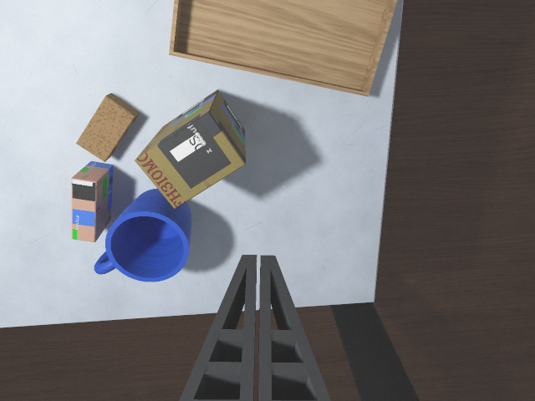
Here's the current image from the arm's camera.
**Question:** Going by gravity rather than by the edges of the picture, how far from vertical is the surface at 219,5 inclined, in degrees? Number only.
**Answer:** 90

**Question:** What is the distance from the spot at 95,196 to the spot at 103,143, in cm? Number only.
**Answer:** 4.9

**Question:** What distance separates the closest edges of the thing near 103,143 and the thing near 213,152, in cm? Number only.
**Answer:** 2.3

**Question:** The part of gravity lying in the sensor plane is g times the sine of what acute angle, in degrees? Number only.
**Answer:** 24

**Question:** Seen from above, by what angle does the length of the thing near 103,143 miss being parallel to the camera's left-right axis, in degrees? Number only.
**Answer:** 51

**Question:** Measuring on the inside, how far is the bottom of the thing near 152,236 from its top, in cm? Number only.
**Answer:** 6.2

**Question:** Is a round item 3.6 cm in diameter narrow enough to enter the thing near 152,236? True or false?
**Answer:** True

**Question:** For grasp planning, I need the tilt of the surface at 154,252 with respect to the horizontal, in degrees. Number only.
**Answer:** 84

